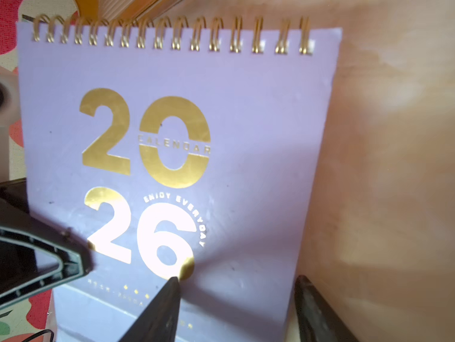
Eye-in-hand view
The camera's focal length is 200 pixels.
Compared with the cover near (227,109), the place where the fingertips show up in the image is lower.
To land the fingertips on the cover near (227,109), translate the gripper 0.4 centimeters to the left, 7.4 centimeters up and 1.6 centimeters forward.
